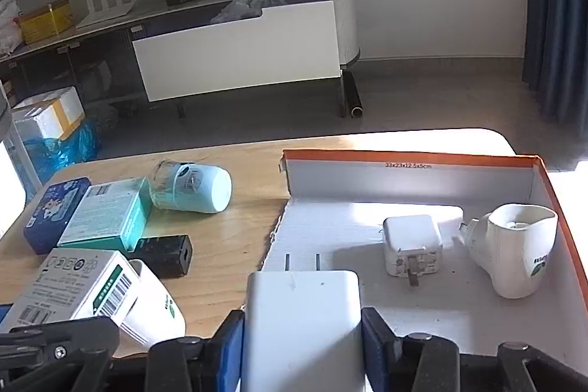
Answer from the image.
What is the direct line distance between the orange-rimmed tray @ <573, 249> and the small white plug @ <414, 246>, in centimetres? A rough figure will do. Best guess: 11 centimetres.
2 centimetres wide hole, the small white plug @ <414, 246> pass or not Nope.
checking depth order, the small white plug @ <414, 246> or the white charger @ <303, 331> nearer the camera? I'd say the white charger.
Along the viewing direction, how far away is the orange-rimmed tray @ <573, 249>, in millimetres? It's 246 millimetres away.
